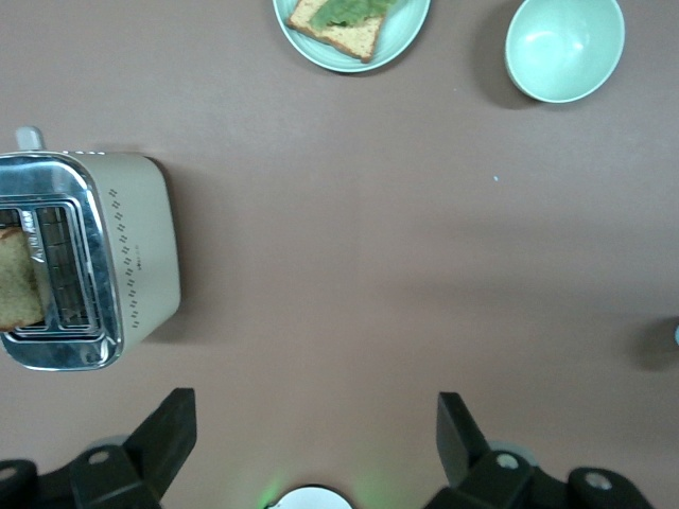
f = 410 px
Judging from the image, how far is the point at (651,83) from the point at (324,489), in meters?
0.780 meters
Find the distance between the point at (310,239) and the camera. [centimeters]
60.8 centimeters
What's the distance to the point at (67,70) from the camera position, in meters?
0.570 meters
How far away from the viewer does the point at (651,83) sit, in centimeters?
53.5 centimeters
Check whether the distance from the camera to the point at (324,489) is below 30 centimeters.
no
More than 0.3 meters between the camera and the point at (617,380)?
yes
